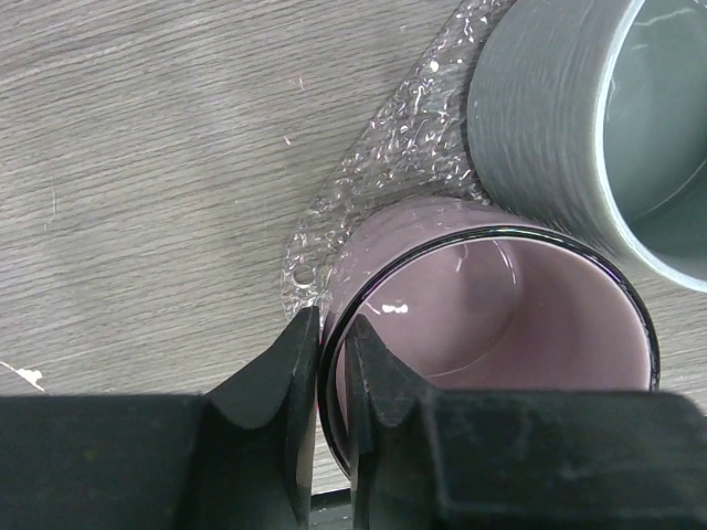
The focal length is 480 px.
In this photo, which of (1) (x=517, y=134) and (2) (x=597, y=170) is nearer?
(2) (x=597, y=170)

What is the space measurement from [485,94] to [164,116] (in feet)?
0.41

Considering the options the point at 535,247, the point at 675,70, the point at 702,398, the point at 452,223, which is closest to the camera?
the point at 452,223

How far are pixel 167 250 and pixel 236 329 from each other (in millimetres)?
47

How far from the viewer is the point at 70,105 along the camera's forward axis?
0.18m

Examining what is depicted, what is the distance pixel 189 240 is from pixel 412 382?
0.466 ft

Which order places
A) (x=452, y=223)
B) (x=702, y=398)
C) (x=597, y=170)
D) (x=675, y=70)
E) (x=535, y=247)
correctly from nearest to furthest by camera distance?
(x=597, y=170) → (x=452, y=223) → (x=535, y=247) → (x=675, y=70) → (x=702, y=398)

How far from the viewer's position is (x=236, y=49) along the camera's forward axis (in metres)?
0.18

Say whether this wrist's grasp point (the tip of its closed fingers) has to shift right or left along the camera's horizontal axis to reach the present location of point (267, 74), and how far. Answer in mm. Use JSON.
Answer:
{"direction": "left", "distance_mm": 25}

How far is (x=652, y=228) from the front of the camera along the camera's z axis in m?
0.18

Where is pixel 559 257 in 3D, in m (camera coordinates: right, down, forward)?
(0.061, -0.002, 0.144)

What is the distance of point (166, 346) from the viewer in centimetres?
21.7

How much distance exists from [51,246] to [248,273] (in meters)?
0.09

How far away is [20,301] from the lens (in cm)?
20.9

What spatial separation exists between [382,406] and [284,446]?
0.055 feet

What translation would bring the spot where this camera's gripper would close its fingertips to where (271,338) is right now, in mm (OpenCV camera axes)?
(-30, 15, 68)

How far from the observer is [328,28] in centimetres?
18.0

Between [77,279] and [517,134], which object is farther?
[77,279]

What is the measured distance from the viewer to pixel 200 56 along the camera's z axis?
0.595 ft

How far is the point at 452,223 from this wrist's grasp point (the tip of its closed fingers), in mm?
49

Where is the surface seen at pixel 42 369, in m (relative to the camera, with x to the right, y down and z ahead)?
(-0.147, 0.049, 0.219)

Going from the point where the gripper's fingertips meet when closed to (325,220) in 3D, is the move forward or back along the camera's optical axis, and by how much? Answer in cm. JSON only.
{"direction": "forward", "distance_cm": 5.2}

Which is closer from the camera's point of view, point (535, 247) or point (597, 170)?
point (597, 170)

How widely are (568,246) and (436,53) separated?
0.10m

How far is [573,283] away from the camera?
14.8 centimetres

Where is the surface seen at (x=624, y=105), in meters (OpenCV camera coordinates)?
(0.107, -0.063, 0.191)

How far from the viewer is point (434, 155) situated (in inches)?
7.67
